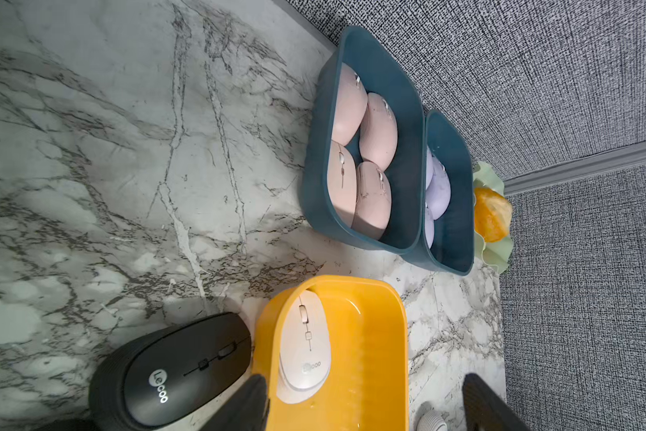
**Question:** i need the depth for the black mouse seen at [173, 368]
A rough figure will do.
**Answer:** 17 cm.

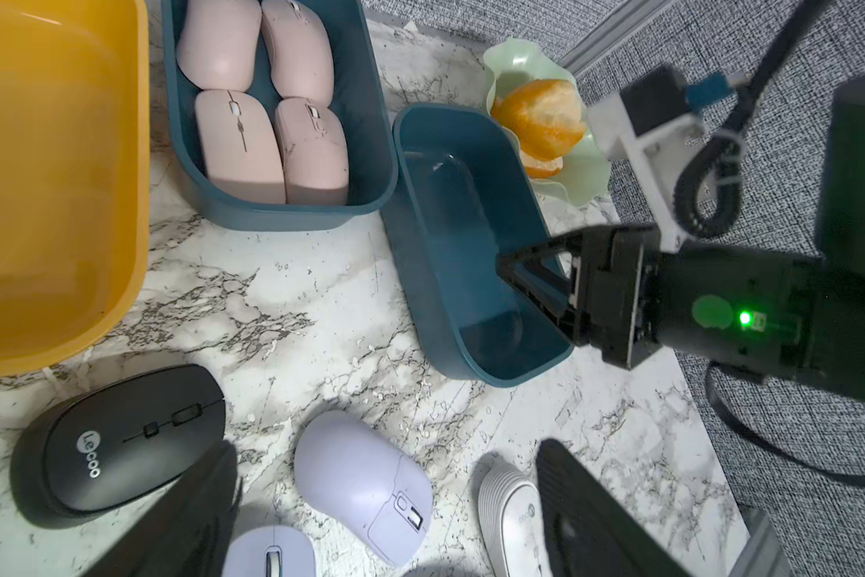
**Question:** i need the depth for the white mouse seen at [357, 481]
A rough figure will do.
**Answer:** 24 cm.

